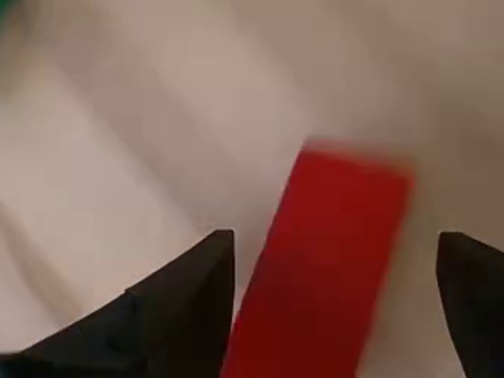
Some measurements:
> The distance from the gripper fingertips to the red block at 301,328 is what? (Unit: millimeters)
18 mm
